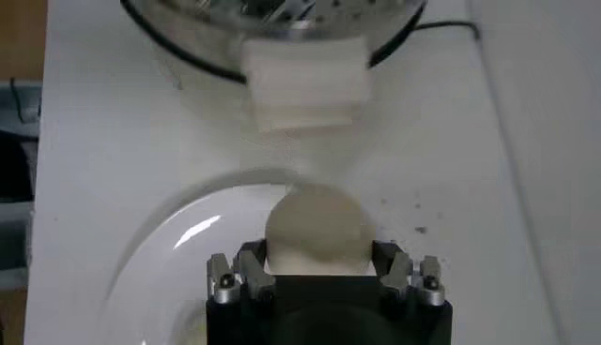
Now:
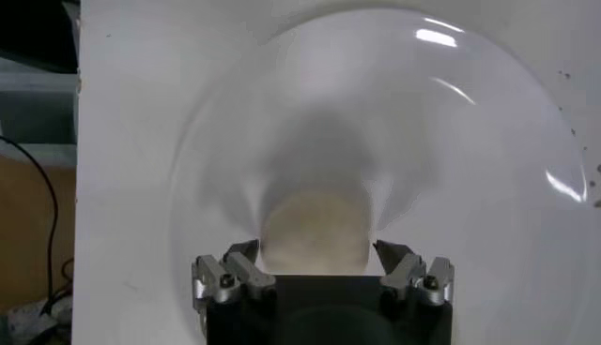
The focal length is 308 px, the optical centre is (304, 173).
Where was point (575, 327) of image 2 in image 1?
out of view
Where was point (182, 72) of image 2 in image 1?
[110, 236]
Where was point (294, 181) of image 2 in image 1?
[194, 305]
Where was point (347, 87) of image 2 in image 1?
[225, 234]
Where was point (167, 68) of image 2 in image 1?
[98, 235]
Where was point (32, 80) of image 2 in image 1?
out of view
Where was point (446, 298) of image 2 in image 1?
on the gripper
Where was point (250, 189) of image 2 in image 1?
[161, 316]
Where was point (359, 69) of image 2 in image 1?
[231, 222]
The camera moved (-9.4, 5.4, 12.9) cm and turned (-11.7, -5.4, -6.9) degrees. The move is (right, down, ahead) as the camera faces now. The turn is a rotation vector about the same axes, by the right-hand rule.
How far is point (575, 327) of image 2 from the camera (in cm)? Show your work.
Same point in image 1: out of view, so can't triangulate
Depth by eye ≈ 25.7 cm
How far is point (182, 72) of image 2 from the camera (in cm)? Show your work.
Same point in image 1: (110, 236)
Lens distortion: small
With the camera's turn undone = (110, 236) rotated by (11.7, 5.4, 6.9) degrees = (148, 150)
Shift in y = 150 − 72 = 78 px
Pixels from centre = 150 − 173 = -23 px
Depth = (focal length × move down − pixels from centre × move ahead) / shift = (308 × 5.4 − (-23) × 12.9) / 78 = (1663.2 − (-296.7)) / 78 = 1959.9 / 78 = 25.1 cm
